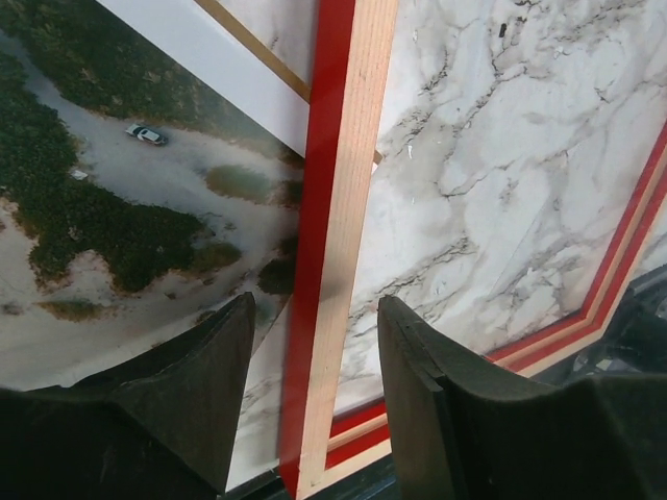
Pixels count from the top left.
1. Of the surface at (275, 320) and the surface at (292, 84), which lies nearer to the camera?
Between the surface at (275, 320) and the surface at (292, 84), the lens is nearest to the surface at (292, 84).
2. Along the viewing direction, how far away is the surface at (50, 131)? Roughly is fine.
The range from the camera to the surface at (50, 131) is 0.10 m.
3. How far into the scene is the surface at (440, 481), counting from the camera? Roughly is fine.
Along the camera's viewing axis, the surface at (440, 481) is 0.07 m out.
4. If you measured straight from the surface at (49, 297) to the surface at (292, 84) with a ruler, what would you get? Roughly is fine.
The Euclidean distance from the surface at (49, 297) to the surface at (292, 84) measures 0.10 m.
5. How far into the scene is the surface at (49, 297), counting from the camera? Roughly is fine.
The surface at (49, 297) has a depth from the camera of 0.12 m.
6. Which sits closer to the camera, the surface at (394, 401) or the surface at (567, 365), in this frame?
In this photo, of the surface at (394, 401) and the surface at (567, 365), the one closer to the camera is the surface at (394, 401).
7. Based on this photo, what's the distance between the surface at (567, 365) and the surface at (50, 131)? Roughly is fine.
A string stretched from the surface at (567, 365) to the surface at (50, 131) would measure 0.46 m.
